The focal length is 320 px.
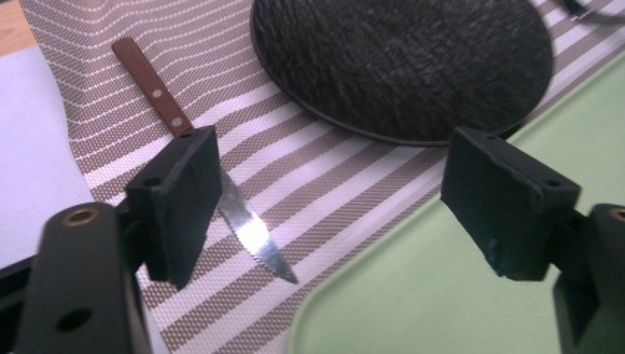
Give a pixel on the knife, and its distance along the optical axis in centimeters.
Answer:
[248, 227], 17.4 centimeters

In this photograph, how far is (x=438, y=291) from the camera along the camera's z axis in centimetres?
15.8

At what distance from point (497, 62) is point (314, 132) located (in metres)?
0.133

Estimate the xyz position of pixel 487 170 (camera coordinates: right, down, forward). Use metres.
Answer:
(0.048, -0.002, 0.088)

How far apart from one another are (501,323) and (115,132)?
240 mm

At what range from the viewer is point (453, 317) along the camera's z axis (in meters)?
0.153

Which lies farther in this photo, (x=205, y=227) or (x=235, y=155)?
(x=235, y=155)

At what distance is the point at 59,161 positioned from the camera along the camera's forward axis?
0.189 m

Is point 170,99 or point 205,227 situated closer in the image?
point 205,227

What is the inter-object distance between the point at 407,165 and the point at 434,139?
0.025 m

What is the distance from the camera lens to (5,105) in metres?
0.206

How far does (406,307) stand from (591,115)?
18.4cm

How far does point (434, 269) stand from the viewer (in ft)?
0.534

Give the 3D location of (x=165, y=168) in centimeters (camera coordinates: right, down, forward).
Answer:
(-3.7, -0.2, 7.9)

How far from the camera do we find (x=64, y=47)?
0.210 m

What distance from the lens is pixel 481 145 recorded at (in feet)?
0.301

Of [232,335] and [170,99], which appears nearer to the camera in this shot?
[232,335]

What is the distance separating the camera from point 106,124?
0.201 metres

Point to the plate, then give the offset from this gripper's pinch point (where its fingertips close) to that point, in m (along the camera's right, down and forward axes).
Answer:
[401,62], offset (0.055, -0.073, 0.108)
